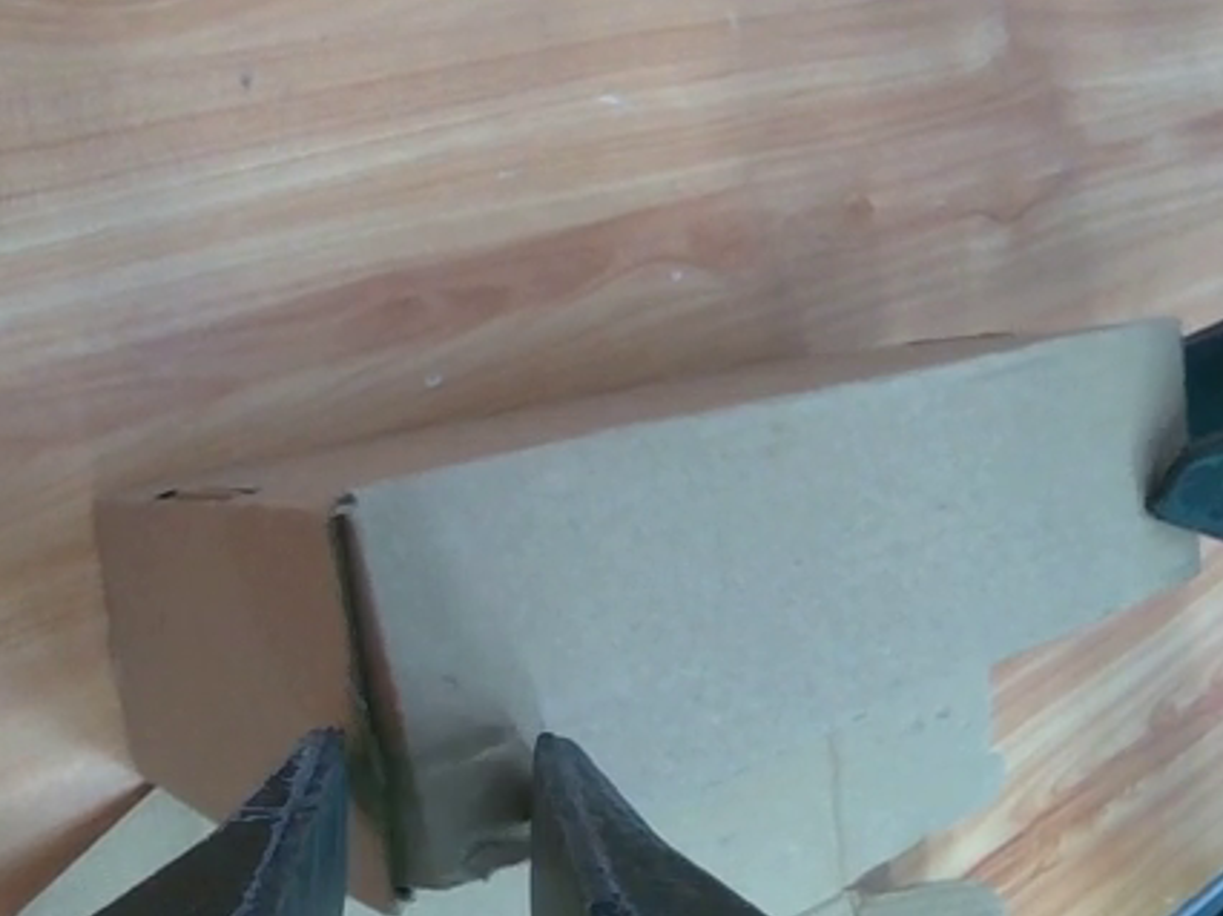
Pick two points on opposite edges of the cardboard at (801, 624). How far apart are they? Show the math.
True span ≈ 19.6 cm
Edges: (127, 721), (1195, 569)
Apparent span = sqrt((1195 - 127)^2 + (721 - 569)^2) = 1079 px
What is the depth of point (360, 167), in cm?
23.5
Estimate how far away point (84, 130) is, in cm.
20.8
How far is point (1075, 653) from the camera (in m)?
0.380
